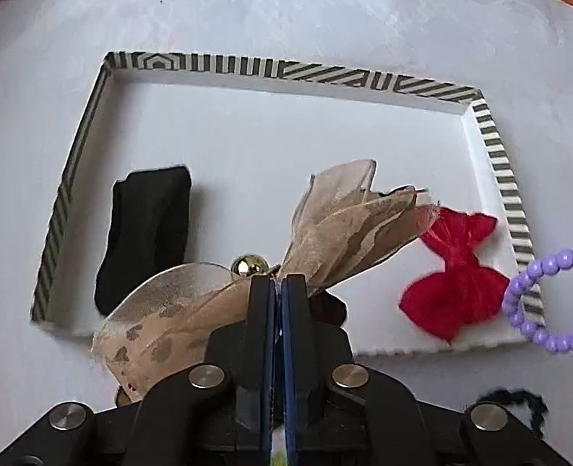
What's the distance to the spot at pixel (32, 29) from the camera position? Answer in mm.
About 348 millimeters.
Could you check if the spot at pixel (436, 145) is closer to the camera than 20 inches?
Yes.
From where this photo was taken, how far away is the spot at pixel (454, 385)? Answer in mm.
About 278 millimeters.
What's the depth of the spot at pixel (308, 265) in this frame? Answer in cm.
About 13.9 centimeters.
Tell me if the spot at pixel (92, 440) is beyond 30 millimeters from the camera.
Yes.
